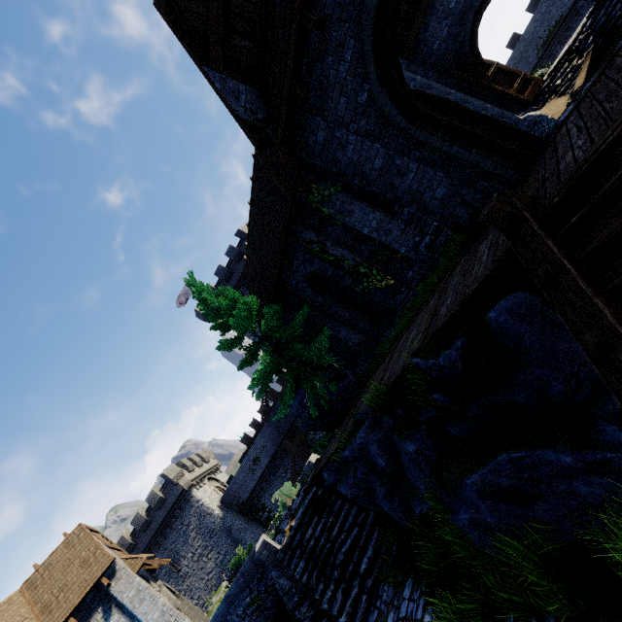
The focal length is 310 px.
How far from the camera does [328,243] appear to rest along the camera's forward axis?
12.4m

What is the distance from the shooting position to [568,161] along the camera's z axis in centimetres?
392

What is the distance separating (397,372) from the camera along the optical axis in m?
6.82

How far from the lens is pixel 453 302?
18.6 feet

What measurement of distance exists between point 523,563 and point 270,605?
12.0 m

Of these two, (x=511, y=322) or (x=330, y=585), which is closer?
(x=511, y=322)

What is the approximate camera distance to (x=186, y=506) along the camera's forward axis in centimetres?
3381

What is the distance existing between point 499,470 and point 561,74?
1611 cm

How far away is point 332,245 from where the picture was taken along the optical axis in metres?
12.4

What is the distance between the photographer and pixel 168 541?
108 ft

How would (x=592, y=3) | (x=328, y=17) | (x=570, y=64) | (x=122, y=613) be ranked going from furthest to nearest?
(x=592, y=3) → (x=122, y=613) → (x=570, y=64) → (x=328, y=17)

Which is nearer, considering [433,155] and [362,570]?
[433,155]

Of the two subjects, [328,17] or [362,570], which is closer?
[328,17]

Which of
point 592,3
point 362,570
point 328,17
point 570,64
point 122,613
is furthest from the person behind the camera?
point 592,3

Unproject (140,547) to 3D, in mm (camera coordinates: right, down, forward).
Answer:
(-17876, 24802, 32594)

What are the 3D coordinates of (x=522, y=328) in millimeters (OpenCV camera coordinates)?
(2516, 214, 3701)

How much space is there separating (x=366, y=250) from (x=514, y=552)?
9753mm

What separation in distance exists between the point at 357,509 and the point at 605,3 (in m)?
18.8

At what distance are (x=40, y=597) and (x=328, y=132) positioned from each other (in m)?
22.8

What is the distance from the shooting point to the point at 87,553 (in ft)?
50.6

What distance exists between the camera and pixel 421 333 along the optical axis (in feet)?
22.9

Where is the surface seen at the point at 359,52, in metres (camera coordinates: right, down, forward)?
(0.91, -4.91, 5.91)

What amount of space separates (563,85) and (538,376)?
1464 centimetres
